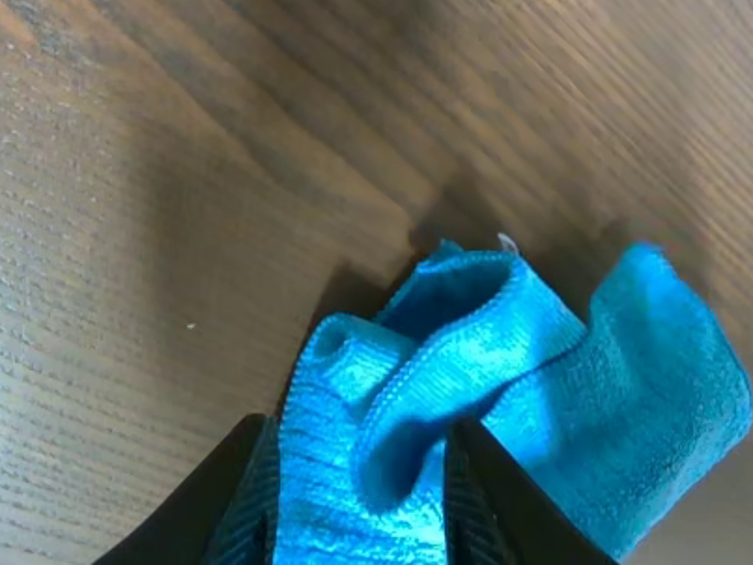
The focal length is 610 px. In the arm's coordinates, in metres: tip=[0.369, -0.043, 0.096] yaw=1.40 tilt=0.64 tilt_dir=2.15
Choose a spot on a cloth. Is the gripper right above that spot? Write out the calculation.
Cloth: pixel (610, 399)
Spot straight below the gripper: (188, 324)
Offset right in the image ~ 0.134 m
Offset up in the image ~ -0.029 m
Image right, in the arm's axes = (cos(yaw), sin(yaw)) = (cos(1.40), sin(1.40)) = (0.170, 0.985)
Image up, in the arm's axes = (-sin(yaw), cos(yaw)) = (-0.985, 0.170)
Move = offset right * image right + offset up * image up = 0.134 * (0.170, 0.985) + (-0.029) * (-0.985, 0.170) = (0.051, 0.127) m
Goal = tip + move = (0.369, -0.043) + (0.051, 0.127) = (0.420, 0.084) m
Distance to move = sqrt(0.051**2 + 0.127**2) = 0.137 m
Lined up (within 0.02 m)? 0.137 >= 0.02, so no
